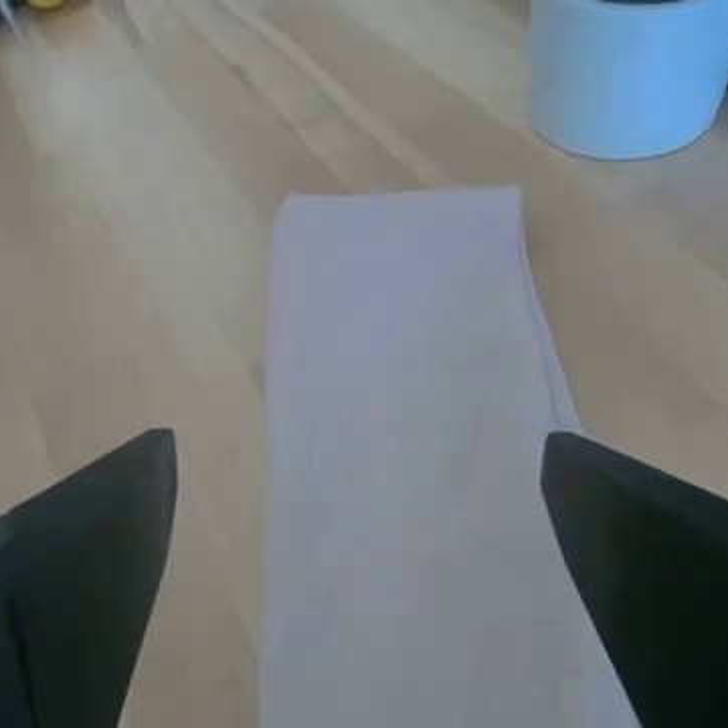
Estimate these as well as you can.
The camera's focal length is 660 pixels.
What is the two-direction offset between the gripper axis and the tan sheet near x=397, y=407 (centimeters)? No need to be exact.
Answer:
Move the gripper 2 centimeters right and 5 centimeters down.
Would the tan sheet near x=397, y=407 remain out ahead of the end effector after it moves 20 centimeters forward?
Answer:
No.
